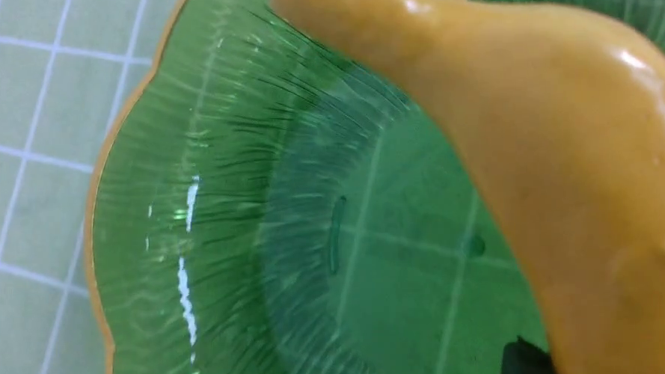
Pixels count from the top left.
The surface at column 42, row 35 appears at a camera distance of 31 centimetres.
The range from the camera to the surface at column 143, row 235 is 23 centimetres.
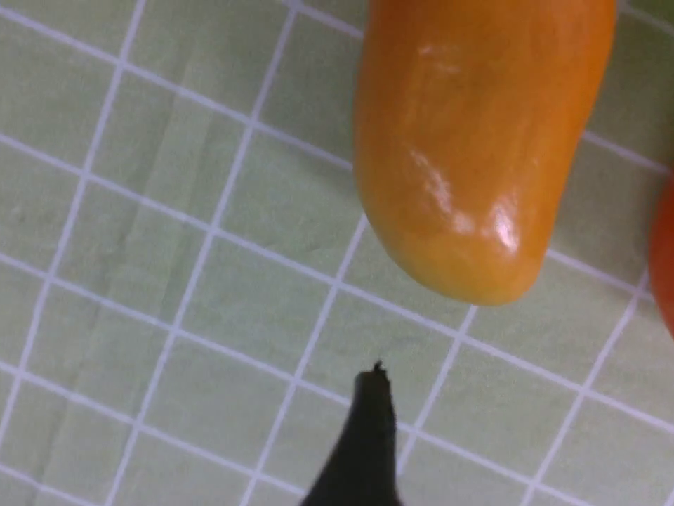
The mango at column 468, row 141 appears at a camera distance of 17 centimetres.
The range from the camera to the surface at column 429, row 417 is 24 centimetres.
